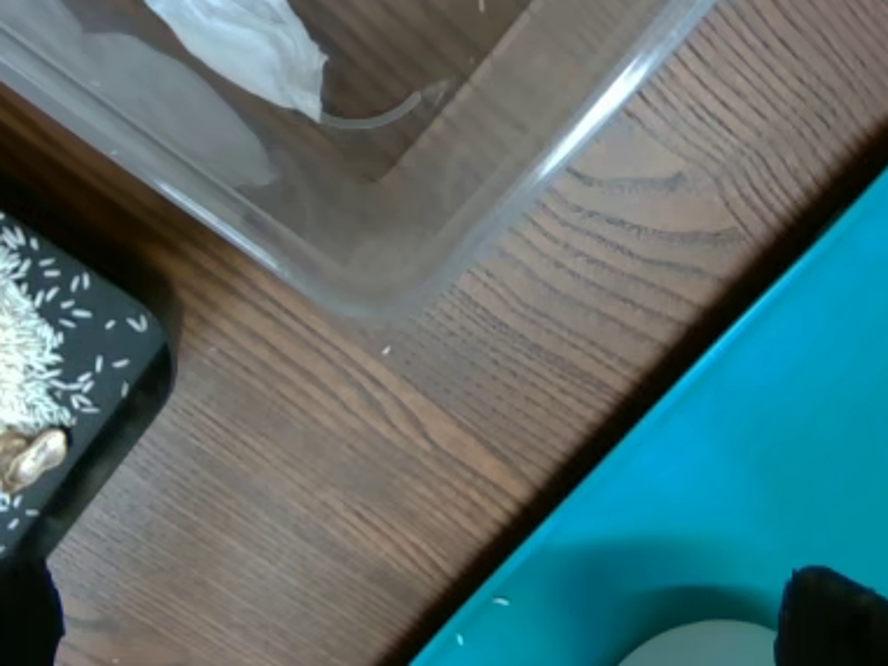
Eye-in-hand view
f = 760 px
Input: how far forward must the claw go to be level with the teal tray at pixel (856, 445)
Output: Approximately 17.8 centimeters.
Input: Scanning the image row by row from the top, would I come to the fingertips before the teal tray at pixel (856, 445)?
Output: No.
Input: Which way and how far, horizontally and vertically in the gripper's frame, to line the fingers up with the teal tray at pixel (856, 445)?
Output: Right 17.3 centimeters, down 10.2 centimeters.
